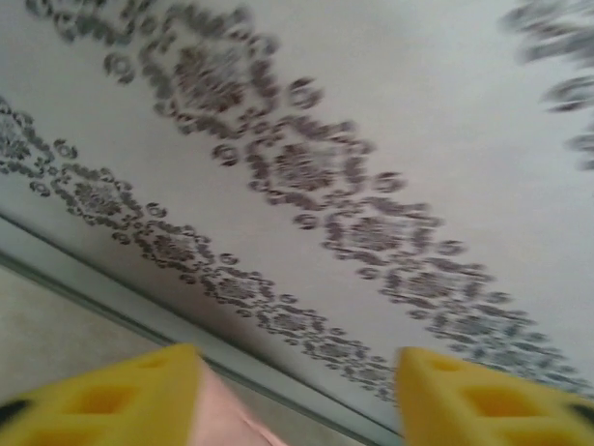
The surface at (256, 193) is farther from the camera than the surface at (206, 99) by 4.2 cm.
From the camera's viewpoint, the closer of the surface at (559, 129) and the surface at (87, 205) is the surface at (559, 129).
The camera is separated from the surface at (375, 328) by 30.3 cm.
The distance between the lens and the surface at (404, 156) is 17.0 cm.
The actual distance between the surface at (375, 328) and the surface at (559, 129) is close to 20.2 cm.
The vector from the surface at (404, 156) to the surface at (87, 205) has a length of 20.5 cm.
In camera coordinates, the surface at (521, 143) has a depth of 15.3 cm.
